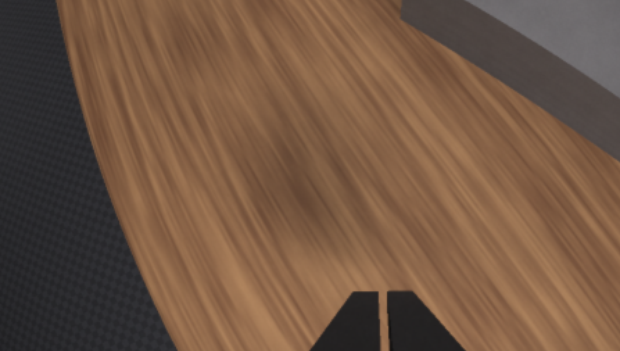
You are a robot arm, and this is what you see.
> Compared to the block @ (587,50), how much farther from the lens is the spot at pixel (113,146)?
Just about 4.6 cm.
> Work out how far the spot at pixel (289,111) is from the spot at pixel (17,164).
Around 101.9 cm.
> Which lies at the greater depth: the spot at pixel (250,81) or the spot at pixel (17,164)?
It's the spot at pixel (17,164).
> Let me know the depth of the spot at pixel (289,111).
Around 16.7 cm.
